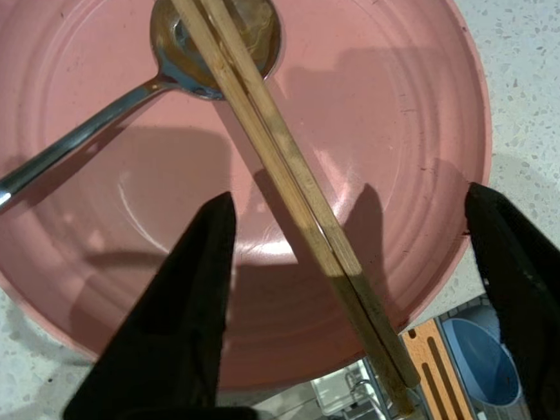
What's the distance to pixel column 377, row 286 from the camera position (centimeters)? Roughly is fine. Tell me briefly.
Measured from the camera, pixel column 377, row 286 is 18 cm away.
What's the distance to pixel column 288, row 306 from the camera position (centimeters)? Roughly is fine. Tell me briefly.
Measured from the camera, pixel column 288, row 306 is 19 cm away.
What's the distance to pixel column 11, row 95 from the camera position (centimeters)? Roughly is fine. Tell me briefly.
Measured from the camera, pixel column 11, row 95 is 18 cm away.
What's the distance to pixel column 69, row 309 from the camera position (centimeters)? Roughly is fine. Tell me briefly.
Measured from the camera, pixel column 69, row 309 is 17 cm away.
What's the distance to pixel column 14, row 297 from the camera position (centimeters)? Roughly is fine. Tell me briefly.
Measured from the camera, pixel column 14, row 297 is 15 cm away.
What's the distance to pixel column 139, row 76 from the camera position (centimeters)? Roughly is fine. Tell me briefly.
Measured from the camera, pixel column 139, row 76 is 20 cm away.
